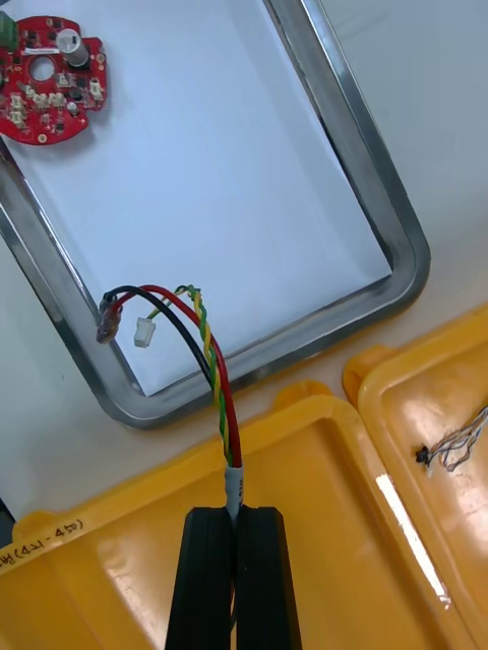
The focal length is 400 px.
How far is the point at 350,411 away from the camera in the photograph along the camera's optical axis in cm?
25.1

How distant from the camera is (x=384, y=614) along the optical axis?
0.343m

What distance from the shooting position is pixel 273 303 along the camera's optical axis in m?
0.306

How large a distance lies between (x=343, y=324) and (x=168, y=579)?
0.863 ft

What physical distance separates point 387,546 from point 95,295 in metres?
0.317

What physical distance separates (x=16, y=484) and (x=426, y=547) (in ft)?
1.043

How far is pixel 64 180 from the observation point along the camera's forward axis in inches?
11.64

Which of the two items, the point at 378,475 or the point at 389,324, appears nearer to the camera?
the point at 378,475

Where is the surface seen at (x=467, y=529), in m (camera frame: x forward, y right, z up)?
(0.330, 0.193, -0.171)

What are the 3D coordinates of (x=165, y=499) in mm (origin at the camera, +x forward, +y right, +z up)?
(331, -58, -145)

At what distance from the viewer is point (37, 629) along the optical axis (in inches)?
12.02

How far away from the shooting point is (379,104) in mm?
287

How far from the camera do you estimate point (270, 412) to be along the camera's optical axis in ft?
0.854

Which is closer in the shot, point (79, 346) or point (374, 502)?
point (374, 502)

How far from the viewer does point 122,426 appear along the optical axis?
1.064ft

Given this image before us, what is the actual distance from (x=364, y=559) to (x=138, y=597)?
0.197m

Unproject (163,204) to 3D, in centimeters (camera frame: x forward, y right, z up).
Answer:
(29.7, -5.3, 8.9)

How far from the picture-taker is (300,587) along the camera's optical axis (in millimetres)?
341

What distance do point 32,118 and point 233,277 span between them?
0.589 feet

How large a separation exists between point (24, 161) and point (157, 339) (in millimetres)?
164
